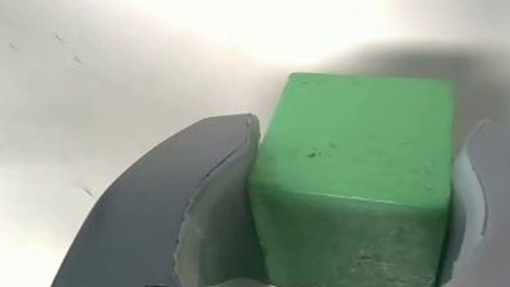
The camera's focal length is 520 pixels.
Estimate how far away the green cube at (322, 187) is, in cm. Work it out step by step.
Actual size ≈ 3.8 cm
Edges: (250, 183), (449, 194)
Size in pixels = √((449 − 250)² + (194 − 183)²) = 199 px
Depth = focal length × actual size ÷ size in pixels = 520 × 3.8 ÷ 199 = 9.9 cm
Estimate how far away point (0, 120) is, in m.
0.267
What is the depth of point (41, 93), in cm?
24.7
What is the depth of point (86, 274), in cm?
7.9
